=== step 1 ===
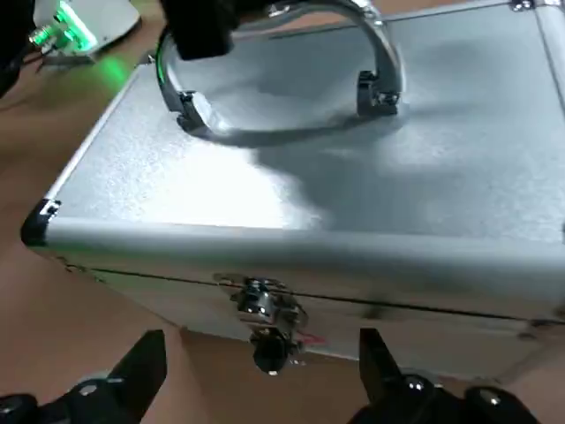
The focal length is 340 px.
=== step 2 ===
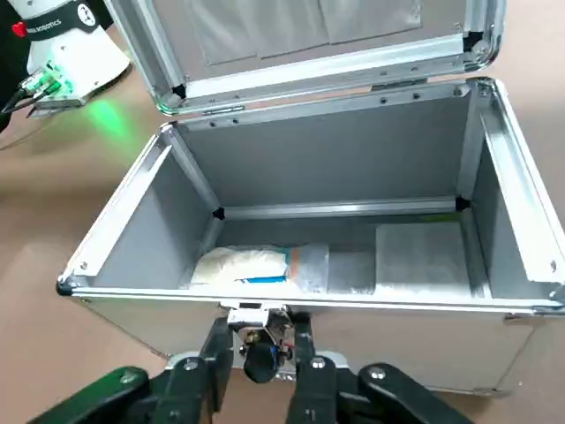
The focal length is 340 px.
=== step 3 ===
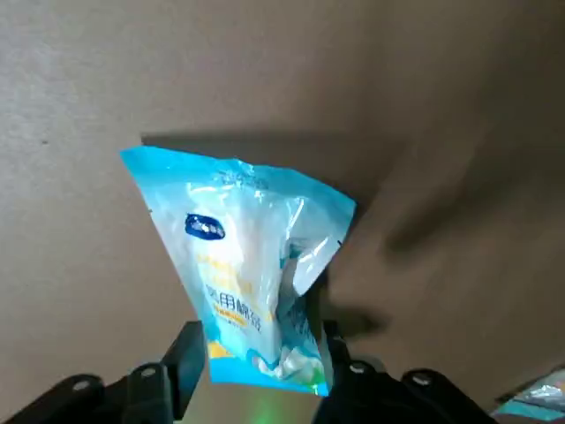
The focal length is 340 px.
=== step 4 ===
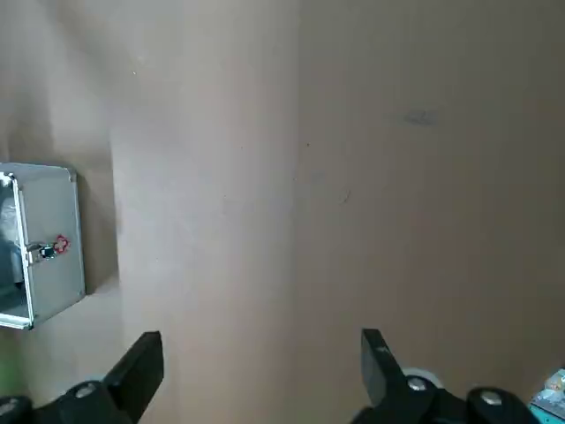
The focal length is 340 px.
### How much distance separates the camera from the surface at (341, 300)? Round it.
It's roughly 22 inches from the lens.

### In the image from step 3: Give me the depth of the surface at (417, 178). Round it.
6 inches.

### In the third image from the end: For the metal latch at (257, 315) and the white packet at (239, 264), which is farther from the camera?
My answer is the white packet.

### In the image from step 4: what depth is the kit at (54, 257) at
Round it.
The kit at (54, 257) sits about 22 inches away.

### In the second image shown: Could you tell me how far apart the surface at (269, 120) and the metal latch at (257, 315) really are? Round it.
The distance is about 6 inches.

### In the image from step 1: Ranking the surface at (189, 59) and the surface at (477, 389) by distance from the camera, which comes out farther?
I think the surface at (189, 59).

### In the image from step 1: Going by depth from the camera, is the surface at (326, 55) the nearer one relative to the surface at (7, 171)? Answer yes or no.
yes

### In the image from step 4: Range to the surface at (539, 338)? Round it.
About 20 inches.

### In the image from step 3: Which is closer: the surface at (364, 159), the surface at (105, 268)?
The surface at (364, 159) sits closer.

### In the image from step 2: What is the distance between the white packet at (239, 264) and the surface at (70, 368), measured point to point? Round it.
That's roughly 7 inches.

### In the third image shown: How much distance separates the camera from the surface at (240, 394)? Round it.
It's about 11 inches away.

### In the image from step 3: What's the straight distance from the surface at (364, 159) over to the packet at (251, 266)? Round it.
Approximately 3 inches.

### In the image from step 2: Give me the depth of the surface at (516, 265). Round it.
About 6 inches from the camera.

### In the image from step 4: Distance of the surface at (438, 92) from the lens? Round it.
That's 18 inches.

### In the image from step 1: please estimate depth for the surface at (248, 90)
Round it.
The depth is 7 inches.

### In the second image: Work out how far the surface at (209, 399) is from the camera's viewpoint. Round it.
It's roughly 4 inches from the lens.

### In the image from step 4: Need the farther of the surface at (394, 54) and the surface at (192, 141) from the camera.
The surface at (192, 141) is the more distant one.

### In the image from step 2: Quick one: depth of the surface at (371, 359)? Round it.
It's about 7 inches away.

